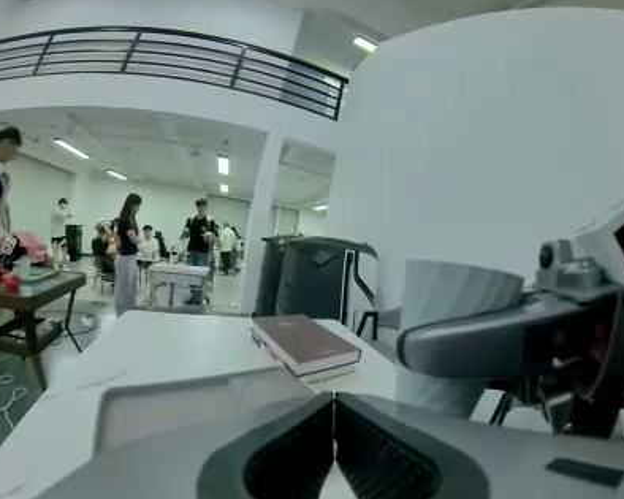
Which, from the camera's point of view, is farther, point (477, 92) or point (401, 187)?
point (401, 187)

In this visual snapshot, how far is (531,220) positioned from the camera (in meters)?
0.889

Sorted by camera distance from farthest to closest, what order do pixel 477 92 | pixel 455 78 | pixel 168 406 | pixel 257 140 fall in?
pixel 257 140, pixel 455 78, pixel 477 92, pixel 168 406

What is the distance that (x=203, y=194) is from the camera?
18.801 ft

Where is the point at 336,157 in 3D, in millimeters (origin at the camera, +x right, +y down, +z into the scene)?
(331, -1296, 3278)

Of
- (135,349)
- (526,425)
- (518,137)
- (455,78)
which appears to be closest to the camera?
(135,349)

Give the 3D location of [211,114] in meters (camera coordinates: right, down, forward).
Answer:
(-1.266, -1.702, 2.758)

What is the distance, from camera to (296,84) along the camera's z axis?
313.3cm

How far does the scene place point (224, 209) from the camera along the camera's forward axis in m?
5.798

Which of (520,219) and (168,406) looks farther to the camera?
(520,219)

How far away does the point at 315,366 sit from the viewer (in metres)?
0.417

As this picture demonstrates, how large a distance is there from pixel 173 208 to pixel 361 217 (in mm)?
5051

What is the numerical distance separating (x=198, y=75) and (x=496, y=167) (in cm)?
364.2

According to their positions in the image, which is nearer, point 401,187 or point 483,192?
point 483,192

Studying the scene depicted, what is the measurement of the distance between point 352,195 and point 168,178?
4.975 metres

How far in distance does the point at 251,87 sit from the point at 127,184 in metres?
4.273

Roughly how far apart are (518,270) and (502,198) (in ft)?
1.296

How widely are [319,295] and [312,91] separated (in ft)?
10.137

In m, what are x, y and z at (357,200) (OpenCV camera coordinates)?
(0.479, -0.533, 2.533)

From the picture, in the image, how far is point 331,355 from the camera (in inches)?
17.22

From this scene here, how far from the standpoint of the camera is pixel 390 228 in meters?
1.927

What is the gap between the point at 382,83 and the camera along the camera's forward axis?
7.792ft

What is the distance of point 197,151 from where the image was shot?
4.267 metres
